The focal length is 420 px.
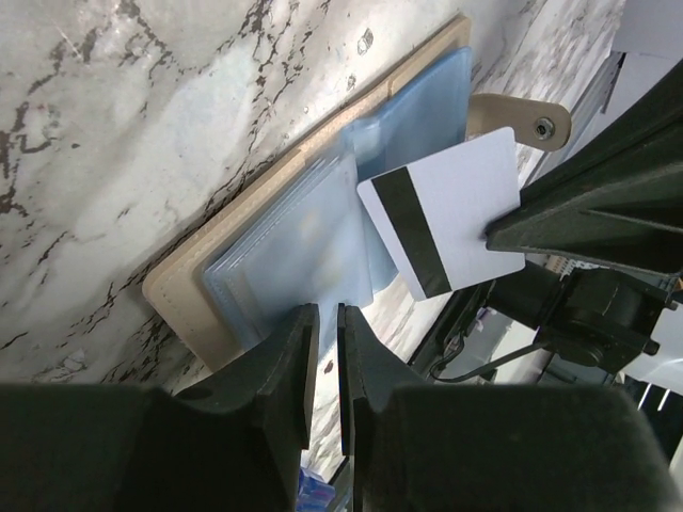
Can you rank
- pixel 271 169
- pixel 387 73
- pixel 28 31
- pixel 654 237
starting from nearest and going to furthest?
pixel 28 31 → pixel 271 169 → pixel 387 73 → pixel 654 237

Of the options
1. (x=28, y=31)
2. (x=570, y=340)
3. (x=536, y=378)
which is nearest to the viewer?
(x=28, y=31)

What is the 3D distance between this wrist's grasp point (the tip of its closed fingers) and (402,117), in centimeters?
7.6

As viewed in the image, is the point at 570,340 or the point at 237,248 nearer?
the point at 237,248

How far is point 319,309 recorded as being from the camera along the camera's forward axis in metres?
0.158

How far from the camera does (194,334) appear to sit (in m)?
0.115

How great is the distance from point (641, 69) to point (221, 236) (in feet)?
1.897

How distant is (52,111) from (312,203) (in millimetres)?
70

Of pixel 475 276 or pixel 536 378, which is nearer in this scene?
pixel 475 276

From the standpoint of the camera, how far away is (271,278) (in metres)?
0.126

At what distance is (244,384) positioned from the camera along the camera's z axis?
0.252ft

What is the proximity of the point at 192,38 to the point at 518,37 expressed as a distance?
0.204 m

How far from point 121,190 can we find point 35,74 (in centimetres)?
2.6

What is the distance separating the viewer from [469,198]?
156mm

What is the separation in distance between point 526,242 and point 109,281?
0.147 metres

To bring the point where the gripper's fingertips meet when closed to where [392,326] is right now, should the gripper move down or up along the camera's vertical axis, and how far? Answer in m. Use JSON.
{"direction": "down", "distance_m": 0.025}

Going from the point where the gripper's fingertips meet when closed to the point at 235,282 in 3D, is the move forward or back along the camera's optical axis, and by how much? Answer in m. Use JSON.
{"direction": "back", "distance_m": 0.036}

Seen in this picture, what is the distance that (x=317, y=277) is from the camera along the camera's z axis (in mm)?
147

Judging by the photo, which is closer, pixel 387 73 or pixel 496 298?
pixel 387 73

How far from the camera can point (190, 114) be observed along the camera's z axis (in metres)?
0.093

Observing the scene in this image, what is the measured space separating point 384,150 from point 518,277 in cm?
31.0

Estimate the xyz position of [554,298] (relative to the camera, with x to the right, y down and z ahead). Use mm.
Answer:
(200, 35, 397)

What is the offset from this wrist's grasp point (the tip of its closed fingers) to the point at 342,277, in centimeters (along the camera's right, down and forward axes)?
(0.6, -1.2, 1.4)

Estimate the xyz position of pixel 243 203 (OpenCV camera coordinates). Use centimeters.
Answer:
(-2.7, -1.5, 11.1)

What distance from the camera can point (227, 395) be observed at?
70 mm

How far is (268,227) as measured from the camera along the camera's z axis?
4.60 inches

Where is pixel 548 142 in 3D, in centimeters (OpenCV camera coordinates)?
(8.8, -5.2, 18.1)
